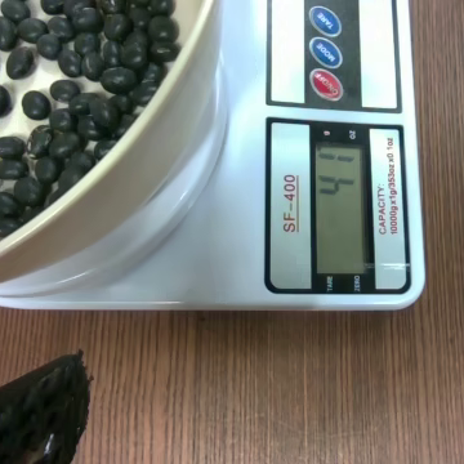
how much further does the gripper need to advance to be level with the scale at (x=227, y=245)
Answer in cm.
About 6.6 centimeters.
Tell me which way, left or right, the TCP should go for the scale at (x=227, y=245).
I'd say left.
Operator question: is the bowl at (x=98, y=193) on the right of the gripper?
no
